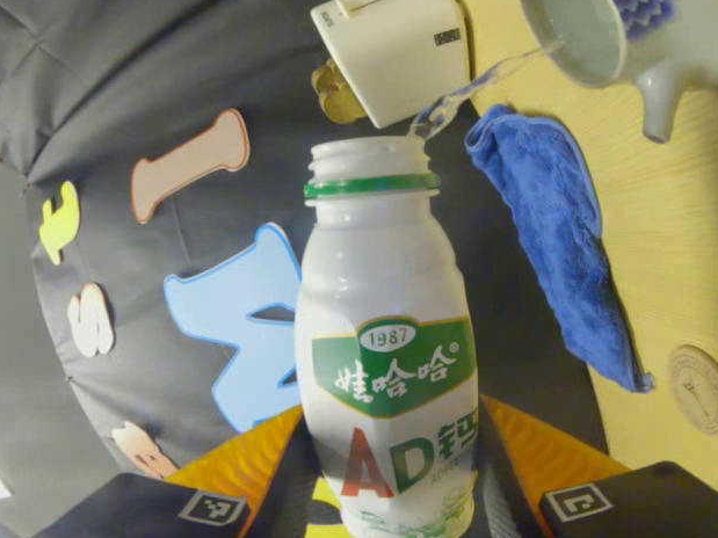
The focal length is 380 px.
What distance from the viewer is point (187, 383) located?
2.348ft

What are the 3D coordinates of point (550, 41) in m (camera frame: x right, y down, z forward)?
(0.101, -0.138, 0.144)

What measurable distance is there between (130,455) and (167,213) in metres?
0.849

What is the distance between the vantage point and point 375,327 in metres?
0.095

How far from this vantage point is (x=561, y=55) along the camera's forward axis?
5.61 inches

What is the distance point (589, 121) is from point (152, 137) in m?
0.810

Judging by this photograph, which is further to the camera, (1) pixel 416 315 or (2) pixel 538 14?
(2) pixel 538 14

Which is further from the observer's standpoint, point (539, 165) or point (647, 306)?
point (539, 165)

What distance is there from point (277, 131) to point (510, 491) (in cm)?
65.9

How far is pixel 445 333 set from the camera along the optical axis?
0.100m

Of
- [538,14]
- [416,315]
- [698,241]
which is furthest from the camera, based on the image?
[698,241]

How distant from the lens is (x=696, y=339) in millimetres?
189

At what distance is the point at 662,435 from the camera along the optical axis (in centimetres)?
28.1

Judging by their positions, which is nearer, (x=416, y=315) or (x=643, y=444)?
(x=416, y=315)

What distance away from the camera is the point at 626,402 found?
0.393 m

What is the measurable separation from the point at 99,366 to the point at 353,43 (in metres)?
1.036

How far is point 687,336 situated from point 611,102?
0.696 feet

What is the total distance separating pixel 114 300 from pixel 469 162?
0.844 meters

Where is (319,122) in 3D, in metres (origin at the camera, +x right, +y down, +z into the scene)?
(-0.072, -0.284, 0.590)

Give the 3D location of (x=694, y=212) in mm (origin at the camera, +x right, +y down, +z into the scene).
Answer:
(199, -34, 152)

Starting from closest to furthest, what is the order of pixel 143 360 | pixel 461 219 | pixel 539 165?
pixel 539 165
pixel 461 219
pixel 143 360

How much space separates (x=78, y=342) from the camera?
32.46 inches

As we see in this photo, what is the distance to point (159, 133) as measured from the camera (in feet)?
2.221
